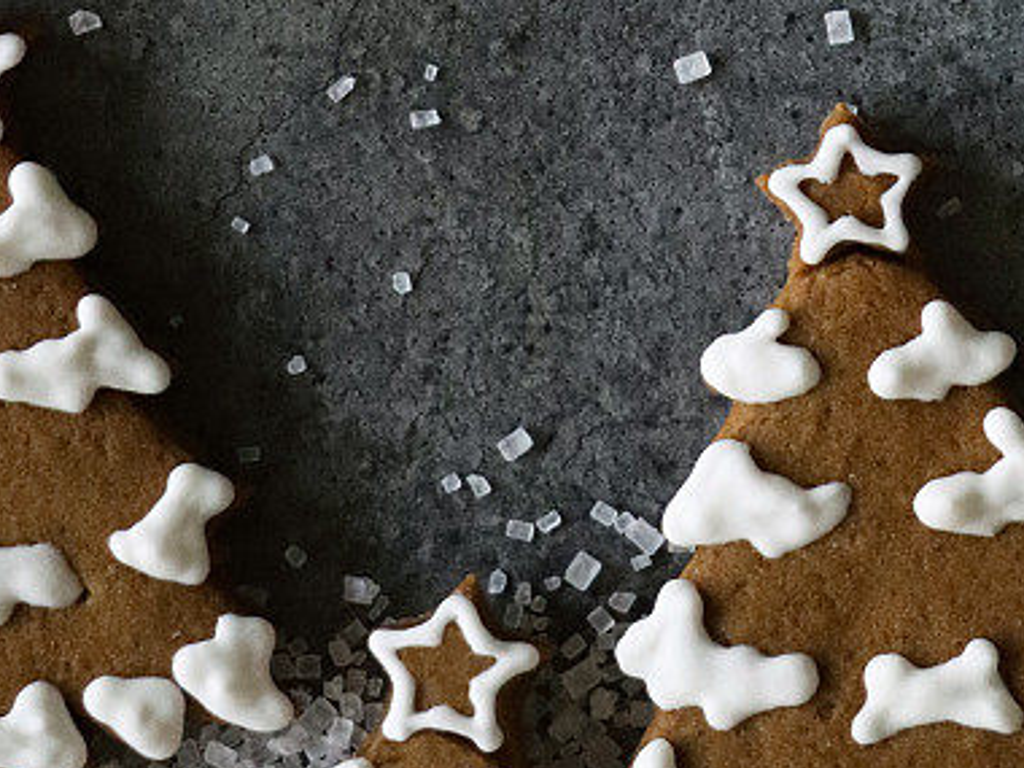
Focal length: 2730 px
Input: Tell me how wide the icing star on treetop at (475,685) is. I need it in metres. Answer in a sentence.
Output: The true width of the icing star on treetop at (475,685) is 0.017 m.
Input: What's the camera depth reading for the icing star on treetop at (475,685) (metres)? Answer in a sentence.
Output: In camera coordinates, the icing star on treetop at (475,685) has a depth of 0.310 m.
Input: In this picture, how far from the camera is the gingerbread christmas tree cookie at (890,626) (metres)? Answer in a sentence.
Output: The range from the camera to the gingerbread christmas tree cookie at (890,626) is 0.312 m.
